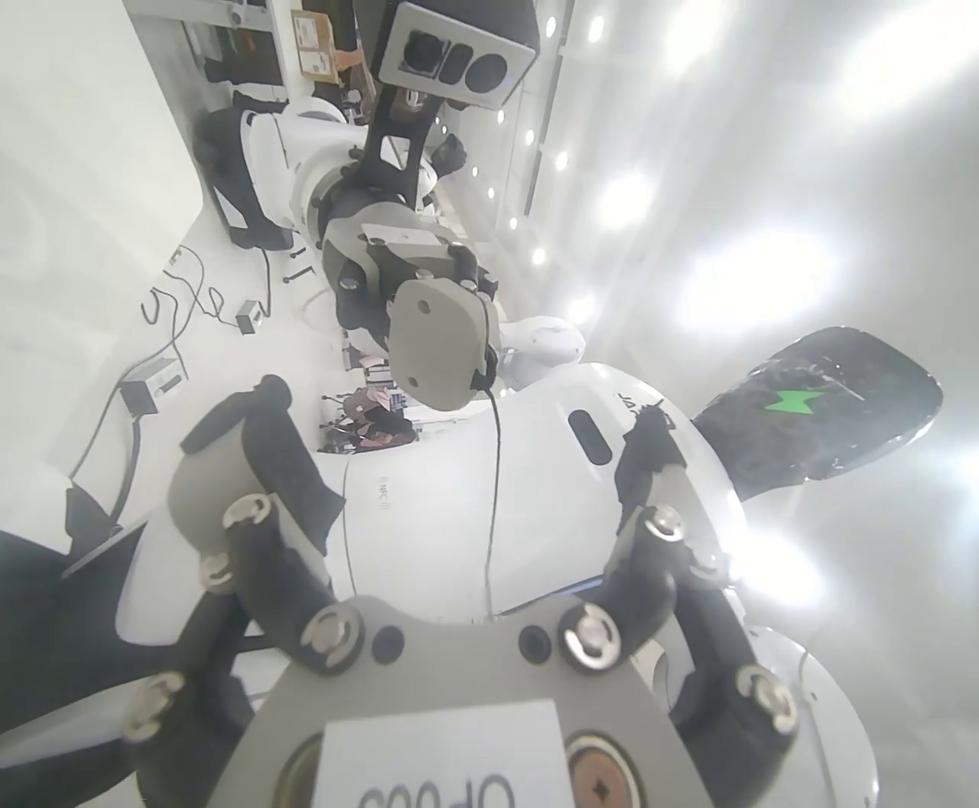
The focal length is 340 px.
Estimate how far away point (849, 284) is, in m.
2.79
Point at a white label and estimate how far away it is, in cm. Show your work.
Pixel: (501, 756)
Edge pixels: (322, 754), (564, 754)
Apparent span = 564 - 322 = 242 px
Physical span: about 3.4 cm
Distance from the camera = focal length * physical span / apparent span = 340 * 3.4 / 242 = 4.8 cm
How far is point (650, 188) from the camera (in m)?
4.01
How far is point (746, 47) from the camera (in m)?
3.08
